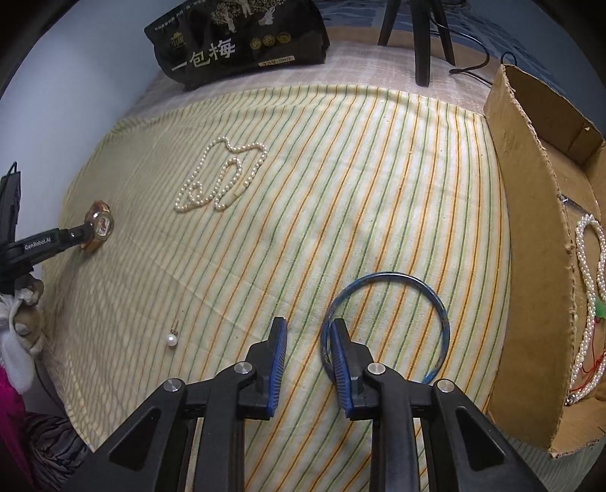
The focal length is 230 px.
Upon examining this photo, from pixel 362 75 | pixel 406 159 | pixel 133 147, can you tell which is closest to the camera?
pixel 406 159

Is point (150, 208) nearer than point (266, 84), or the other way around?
point (150, 208)

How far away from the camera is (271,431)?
10.8cm

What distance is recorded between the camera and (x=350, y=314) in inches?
4.71

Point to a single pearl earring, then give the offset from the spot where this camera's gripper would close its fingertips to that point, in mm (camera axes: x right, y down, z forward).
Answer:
[172, 340], offset (-90, 16, 4)

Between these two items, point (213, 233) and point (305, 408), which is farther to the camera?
point (213, 233)

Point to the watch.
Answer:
(99,225)

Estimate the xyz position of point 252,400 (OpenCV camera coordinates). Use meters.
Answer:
(-0.017, 0.044, 0.064)

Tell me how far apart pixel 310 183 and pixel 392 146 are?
67 millimetres

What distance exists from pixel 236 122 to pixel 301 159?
0.093 meters

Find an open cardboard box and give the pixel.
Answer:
[530, 227]

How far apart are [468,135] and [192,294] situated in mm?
248

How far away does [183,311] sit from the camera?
142 mm

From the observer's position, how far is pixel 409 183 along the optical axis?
0.134 metres

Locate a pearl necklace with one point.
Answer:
[224,178]

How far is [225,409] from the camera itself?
0.183ft

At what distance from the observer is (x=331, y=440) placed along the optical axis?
0.101 meters

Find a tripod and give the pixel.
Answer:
[420, 38]

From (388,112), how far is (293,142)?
0.277ft

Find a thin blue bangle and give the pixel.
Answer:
(386, 326)

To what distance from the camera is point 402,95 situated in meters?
0.155

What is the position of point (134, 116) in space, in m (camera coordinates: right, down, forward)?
(-0.327, -0.281, 0.288)

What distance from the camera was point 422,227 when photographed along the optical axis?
124mm
